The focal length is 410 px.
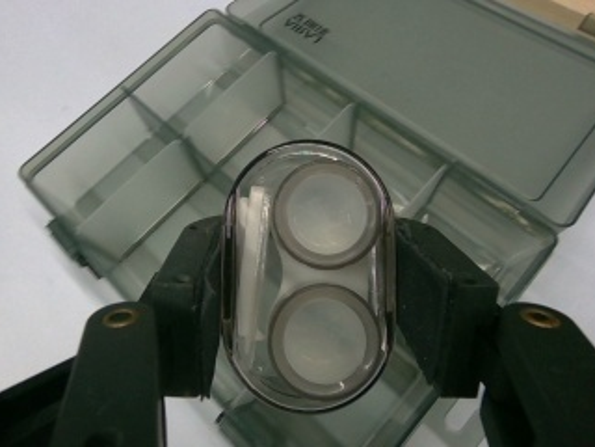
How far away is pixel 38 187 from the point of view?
0.594ft

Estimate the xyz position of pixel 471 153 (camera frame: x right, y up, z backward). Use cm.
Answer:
(8.4, 3.4, -20.0)

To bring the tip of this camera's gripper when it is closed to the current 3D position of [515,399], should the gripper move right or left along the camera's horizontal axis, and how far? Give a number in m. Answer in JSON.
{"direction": "right", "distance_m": 0.030}

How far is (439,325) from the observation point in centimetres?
7.0

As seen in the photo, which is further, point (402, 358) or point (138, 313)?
point (402, 358)

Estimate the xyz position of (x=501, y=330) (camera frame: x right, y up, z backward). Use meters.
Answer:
(0.031, -0.017, -0.064)

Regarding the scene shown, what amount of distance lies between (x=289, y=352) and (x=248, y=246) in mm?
23

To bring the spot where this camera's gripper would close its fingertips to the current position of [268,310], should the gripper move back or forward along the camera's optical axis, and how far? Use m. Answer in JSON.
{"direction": "back", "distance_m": 0.030}

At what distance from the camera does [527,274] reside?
0.503 ft

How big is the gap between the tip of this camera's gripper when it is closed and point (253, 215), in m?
0.03

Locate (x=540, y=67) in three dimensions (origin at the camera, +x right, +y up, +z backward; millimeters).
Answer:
(130, 84, -224)

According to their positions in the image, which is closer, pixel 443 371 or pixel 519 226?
pixel 443 371

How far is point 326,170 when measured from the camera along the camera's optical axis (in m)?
0.09

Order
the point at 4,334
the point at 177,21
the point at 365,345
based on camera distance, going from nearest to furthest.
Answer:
the point at 365,345 → the point at 4,334 → the point at 177,21

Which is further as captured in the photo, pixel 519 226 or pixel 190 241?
pixel 519 226

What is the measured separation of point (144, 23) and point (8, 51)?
9.6 centimetres

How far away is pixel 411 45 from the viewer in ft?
0.76

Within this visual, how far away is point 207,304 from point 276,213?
0.079 feet

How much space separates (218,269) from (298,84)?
0.15 m

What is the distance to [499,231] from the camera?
0.17 meters

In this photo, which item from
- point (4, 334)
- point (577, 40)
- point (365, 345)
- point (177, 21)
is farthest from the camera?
point (177, 21)

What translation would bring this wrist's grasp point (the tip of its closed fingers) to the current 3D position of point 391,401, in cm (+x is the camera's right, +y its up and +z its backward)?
(3.8, -6.9, -6.1)

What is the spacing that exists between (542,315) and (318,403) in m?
0.04

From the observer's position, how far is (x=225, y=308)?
8.3cm

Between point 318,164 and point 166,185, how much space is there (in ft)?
0.42

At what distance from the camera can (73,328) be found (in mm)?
192

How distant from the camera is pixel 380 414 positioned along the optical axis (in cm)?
17.2
